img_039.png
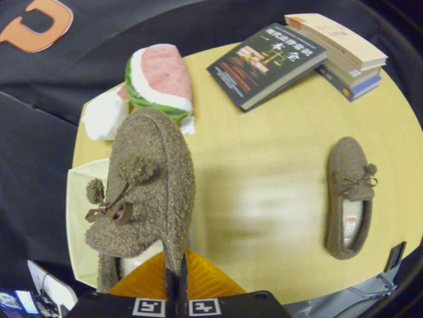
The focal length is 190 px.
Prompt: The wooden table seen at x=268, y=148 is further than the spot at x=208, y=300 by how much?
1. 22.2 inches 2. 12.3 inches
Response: 2. 12.3 inches

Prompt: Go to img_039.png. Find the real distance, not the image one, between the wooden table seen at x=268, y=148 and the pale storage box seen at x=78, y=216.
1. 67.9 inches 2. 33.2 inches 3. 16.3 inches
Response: 3. 16.3 inches

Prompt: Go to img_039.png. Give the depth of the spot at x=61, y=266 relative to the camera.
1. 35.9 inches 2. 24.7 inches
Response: 2. 24.7 inches

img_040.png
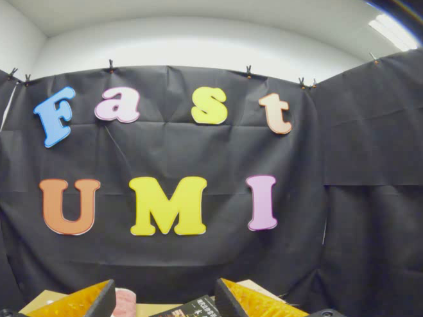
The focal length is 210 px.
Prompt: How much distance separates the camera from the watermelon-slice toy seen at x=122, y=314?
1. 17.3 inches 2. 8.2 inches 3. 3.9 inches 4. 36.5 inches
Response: 1. 17.3 inches

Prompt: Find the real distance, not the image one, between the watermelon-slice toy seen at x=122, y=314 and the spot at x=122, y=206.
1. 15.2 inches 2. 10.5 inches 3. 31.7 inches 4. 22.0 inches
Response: 4. 22.0 inches

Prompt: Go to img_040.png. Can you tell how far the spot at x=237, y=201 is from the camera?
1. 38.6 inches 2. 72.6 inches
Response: 1. 38.6 inches

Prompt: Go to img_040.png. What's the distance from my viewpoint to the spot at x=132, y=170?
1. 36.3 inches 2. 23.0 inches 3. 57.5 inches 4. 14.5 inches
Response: 1. 36.3 inches

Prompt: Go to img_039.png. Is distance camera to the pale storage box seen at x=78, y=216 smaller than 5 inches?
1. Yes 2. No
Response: 2. No

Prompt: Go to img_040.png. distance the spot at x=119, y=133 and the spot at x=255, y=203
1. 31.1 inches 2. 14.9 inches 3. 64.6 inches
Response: 1. 31.1 inches

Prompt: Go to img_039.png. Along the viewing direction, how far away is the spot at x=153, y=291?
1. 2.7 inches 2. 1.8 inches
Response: 1. 2.7 inches

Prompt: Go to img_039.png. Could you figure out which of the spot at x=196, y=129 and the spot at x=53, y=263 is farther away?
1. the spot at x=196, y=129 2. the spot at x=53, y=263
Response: 2. the spot at x=53, y=263

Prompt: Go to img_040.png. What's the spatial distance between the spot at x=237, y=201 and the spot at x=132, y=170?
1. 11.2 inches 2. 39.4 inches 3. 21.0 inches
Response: 3. 21.0 inches

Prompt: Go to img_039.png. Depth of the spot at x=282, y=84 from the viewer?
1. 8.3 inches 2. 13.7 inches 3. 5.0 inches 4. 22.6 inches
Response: 2. 13.7 inches

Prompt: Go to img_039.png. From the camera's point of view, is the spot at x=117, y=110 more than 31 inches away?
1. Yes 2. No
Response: 2. No

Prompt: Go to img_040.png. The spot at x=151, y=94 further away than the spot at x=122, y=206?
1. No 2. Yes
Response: 2. Yes

